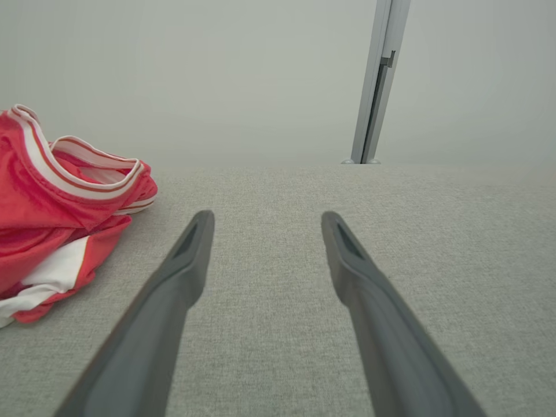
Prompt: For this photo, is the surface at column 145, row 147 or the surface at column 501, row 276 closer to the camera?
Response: the surface at column 501, row 276

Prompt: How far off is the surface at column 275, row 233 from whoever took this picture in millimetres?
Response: 284 millimeters

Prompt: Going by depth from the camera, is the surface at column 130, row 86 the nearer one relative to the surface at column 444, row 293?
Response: no

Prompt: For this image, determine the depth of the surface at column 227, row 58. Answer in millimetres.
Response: 607 millimeters

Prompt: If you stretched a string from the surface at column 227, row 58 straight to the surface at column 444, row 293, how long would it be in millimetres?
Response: 599 millimeters

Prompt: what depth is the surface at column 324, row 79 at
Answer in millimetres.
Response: 638 millimeters

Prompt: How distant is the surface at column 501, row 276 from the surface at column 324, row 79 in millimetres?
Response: 538 millimeters

